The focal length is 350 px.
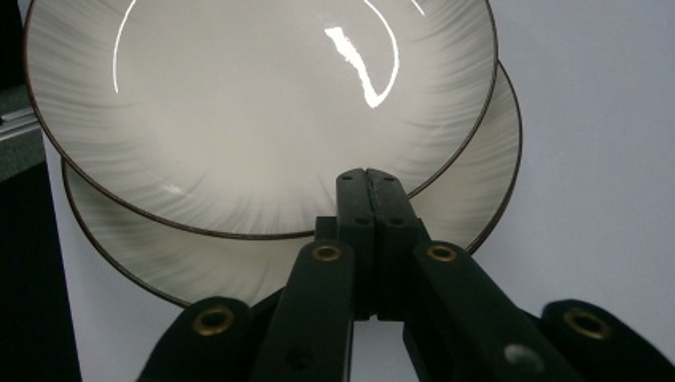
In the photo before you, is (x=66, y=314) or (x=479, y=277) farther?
(x=66, y=314)

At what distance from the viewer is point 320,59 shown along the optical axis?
190mm

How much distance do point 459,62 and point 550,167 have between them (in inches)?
2.67

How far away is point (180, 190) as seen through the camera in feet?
0.467

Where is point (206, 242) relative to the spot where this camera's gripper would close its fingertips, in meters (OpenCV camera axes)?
(-0.057, 0.010, 0.014)

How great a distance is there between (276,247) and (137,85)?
0.104m

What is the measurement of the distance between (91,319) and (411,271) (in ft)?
0.429

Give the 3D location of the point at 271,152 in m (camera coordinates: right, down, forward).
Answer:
(-0.031, -0.019, 0.164)

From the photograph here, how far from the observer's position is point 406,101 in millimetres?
171

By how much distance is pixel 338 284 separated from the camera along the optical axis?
0.207ft

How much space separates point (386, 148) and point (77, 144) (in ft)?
0.405

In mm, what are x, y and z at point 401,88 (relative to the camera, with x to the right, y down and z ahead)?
(34, -53, 176)

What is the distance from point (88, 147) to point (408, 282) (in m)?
0.124

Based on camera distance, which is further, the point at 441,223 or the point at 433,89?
the point at 433,89

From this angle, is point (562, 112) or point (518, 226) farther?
point (562, 112)

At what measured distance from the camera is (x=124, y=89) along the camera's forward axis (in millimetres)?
155

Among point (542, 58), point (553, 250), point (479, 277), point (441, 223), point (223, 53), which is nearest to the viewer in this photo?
point (479, 277)

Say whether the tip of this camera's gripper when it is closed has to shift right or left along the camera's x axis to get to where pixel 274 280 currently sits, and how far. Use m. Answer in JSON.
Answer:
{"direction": "left", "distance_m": 0.031}

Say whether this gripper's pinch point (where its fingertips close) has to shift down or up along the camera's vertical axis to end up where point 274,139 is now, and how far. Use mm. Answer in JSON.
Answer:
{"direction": "up", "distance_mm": 34}

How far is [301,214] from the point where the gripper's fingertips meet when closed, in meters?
0.039

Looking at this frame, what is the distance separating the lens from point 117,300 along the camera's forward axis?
0.137m

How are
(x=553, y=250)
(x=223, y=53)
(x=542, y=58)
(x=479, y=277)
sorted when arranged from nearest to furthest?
1. (x=479, y=277)
2. (x=553, y=250)
3. (x=223, y=53)
4. (x=542, y=58)

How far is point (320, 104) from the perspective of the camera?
178 millimetres

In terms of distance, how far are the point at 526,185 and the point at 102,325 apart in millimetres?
191

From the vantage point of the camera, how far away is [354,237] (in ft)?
0.259

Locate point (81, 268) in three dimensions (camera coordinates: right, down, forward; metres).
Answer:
(-0.106, 0.032, 0.143)

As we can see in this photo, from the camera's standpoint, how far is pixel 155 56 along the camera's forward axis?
6.59 inches
